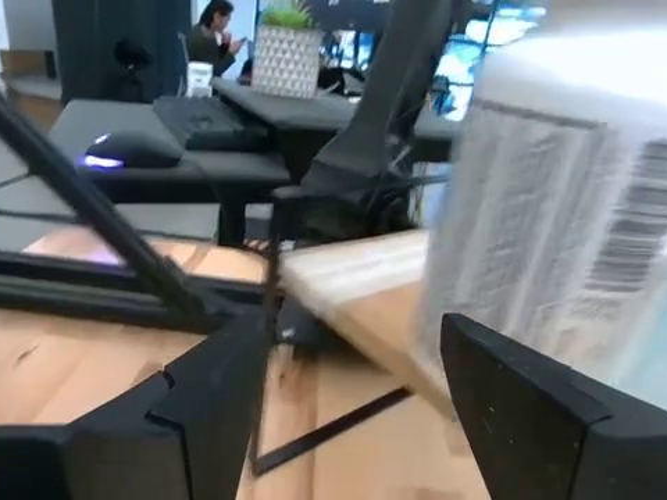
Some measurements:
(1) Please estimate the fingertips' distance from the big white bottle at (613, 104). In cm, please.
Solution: It measures 7.6 cm.
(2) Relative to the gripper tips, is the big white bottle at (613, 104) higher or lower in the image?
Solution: In the image, the big white bottle at (613, 104) appears higher than the gripper tips.
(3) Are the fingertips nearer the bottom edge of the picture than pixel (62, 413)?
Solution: No.
